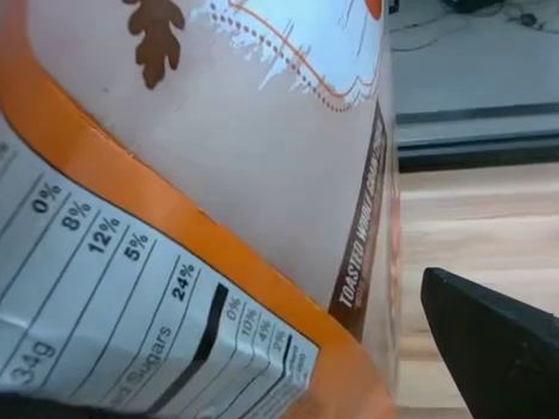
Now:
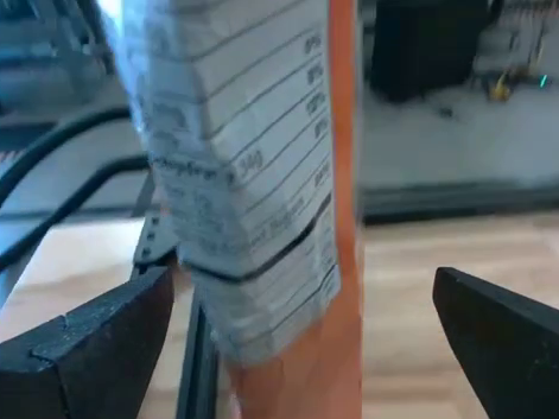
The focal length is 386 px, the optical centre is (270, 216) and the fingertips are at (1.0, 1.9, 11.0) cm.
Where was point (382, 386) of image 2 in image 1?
[421, 346]
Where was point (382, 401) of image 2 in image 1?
[421, 359]
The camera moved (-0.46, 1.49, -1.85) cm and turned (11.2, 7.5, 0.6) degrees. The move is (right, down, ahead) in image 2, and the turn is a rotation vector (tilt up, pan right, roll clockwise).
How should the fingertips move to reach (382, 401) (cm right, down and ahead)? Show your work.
Match in image 1: (421, 359)
Lens distortion: small
Corrected for the turn = (421, 359) rotated by (-11.2, -7.5, -0.6) degrees = (379, 443)
Shift in y = 443 - 401 = 42 px
Pixels from centre = 443 - 216 = 227 px
Depth = (focal length · move down - pixels from centre · move ahead) / shift = (386 · 1.49 - 227 · (-1.85)) / 42 = (575.14 - (-419.95)) / 42 = 995.09 / 42 = 23.7 cm
Right of the camera ≈ 7.0 cm
Down from the camera ≈ 11.5 cm
Offset = (right, down, depth) - fingertips = (7.0, 11.5, 23.7) - (1.0, 1.9, 11.0) = (6.0, 9.6, 12.7) cm
Would closing now pinch that exact spot? no
